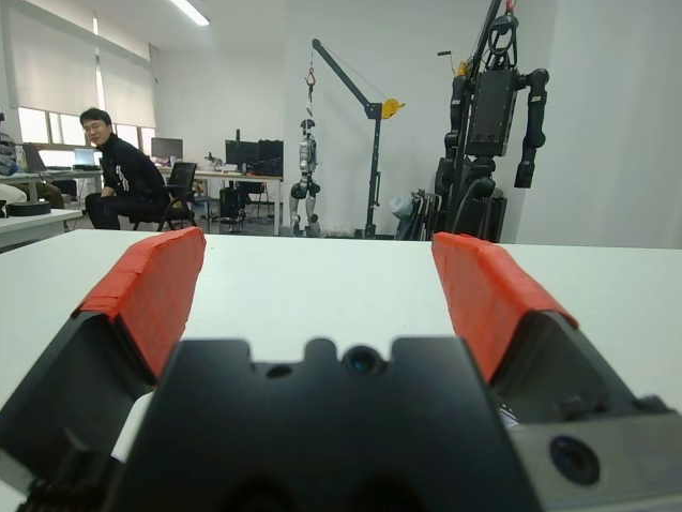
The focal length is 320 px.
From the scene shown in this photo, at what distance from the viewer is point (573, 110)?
2476 millimetres

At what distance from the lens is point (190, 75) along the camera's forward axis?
386.4cm

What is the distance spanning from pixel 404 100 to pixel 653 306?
2852 mm

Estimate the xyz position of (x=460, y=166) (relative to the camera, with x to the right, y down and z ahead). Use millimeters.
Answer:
(716, -534, 2007)

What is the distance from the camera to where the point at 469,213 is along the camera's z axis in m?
2.016

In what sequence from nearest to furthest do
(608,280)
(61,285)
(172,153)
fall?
(61,285), (608,280), (172,153)

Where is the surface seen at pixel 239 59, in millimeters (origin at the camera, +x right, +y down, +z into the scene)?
(-1184, -2281, 3758)

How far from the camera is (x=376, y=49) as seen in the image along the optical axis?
281.7cm

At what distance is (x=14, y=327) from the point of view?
264mm

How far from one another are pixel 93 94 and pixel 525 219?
455.4cm

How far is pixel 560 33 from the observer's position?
7.777 feet

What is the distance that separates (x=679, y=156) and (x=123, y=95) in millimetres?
5415

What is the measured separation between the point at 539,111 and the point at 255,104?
10.287 feet

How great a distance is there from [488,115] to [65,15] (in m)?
4.194

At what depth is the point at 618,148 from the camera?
248.9cm

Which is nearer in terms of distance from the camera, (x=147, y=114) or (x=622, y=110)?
(x=622, y=110)

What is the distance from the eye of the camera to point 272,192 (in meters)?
3.636

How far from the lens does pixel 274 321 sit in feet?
1.040

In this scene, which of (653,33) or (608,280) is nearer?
(608,280)

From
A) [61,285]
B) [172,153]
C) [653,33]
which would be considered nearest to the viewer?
[61,285]

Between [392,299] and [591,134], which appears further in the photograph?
[591,134]

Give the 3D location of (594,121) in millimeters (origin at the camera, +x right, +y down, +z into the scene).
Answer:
(1843, -976, 2470)

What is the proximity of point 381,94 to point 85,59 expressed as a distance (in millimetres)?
3219
